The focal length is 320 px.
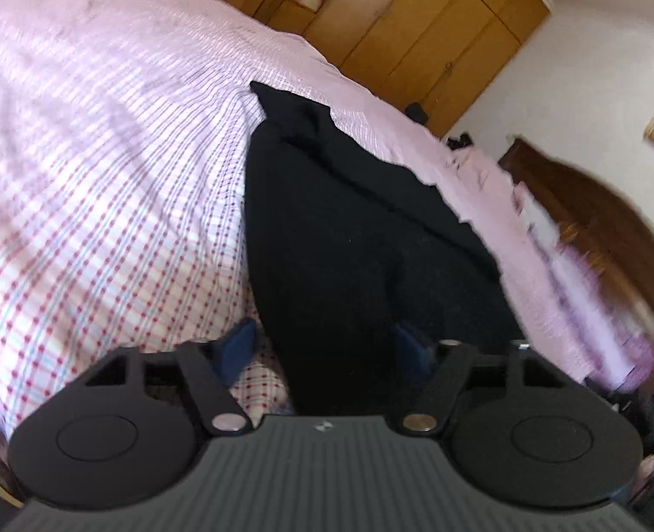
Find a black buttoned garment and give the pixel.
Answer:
[351,247]

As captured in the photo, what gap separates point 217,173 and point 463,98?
11.376 feet

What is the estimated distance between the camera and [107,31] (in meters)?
0.270

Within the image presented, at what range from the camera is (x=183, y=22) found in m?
0.502

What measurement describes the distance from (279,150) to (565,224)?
2.042 meters

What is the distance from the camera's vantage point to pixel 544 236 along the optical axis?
4.711 feet

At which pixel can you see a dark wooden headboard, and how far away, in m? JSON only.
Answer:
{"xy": [585, 204], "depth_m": 1.541}

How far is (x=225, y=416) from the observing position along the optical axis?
0.218 feet

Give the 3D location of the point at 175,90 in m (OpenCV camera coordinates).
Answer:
(-0.151, -0.176, 0.270)

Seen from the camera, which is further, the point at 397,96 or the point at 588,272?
the point at 397,96

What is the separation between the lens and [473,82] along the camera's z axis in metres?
2.762

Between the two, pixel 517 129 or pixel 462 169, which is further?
pixel 517 129

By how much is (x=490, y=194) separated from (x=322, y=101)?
1.046 m

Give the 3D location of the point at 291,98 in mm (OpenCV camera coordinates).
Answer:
(-52, -256, 452)

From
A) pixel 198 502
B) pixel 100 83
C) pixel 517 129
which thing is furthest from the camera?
pixel 517 129

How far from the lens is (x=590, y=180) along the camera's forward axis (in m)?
1.524

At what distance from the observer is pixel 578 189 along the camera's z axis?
159.8 cm

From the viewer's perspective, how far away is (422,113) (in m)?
2.866

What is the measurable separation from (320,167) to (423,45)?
3043mm

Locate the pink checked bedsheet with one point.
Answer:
[100,187]
